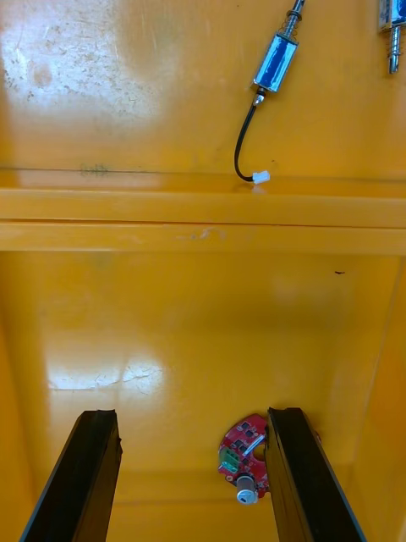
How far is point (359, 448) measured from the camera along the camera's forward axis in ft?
0.992

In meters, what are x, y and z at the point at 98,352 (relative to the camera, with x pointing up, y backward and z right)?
(-0.071, -0.262, -0.076)

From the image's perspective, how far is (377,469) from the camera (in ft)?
0.913

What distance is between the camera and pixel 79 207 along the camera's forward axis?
0.162 meters

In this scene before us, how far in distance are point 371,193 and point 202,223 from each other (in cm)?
10.5

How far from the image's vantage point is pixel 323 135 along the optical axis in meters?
0.218

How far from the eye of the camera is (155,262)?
0.240 meters

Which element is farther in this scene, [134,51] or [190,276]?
[190,276]

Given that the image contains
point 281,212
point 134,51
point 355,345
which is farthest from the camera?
point 355,345

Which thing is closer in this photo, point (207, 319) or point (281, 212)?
point (281, 212)

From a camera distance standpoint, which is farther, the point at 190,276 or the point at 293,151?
the point at 190,276

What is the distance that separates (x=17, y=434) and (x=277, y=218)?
273 millimetres

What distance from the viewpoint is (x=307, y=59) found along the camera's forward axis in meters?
0.203

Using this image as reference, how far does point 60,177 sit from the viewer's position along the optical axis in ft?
0.699

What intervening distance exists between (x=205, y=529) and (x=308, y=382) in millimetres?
170

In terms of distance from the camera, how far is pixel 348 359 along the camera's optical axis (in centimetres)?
27.4

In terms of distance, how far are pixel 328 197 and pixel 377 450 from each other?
0.239 meters

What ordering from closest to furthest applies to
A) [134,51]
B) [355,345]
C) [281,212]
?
[281,212], [134,51], [355,345]

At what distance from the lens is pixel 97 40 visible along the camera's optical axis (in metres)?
0.196

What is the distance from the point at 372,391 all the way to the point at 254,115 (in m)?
0.246

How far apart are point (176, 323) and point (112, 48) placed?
0.188 metres

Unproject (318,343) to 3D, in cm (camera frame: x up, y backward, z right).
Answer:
(-6.5, -26.8, 10.0)

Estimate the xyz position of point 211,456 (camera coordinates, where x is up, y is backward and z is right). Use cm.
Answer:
(-17.8, -30.3, 1.6)
